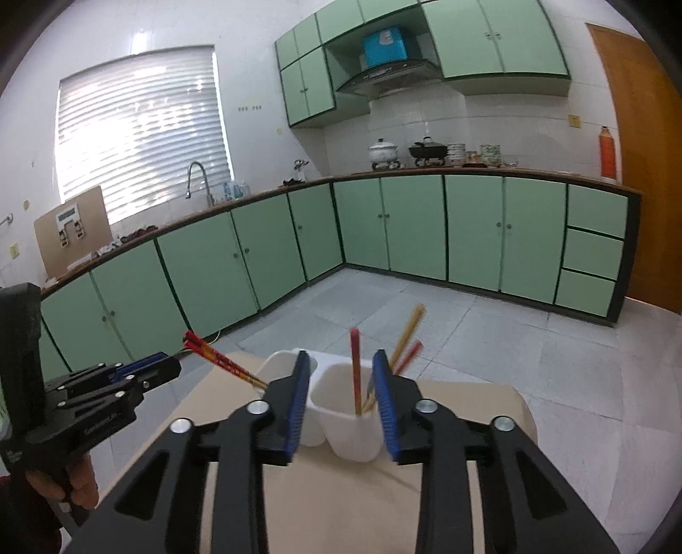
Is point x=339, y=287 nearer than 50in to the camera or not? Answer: no
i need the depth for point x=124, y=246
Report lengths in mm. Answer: roughly 1026mm
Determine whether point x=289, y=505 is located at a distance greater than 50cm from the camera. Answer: no
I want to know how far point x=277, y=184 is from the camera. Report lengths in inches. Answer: roughly 87.1in
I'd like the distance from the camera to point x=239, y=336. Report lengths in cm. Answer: roughly 154.4cm
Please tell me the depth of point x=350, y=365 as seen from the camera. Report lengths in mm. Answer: roughly 290mm
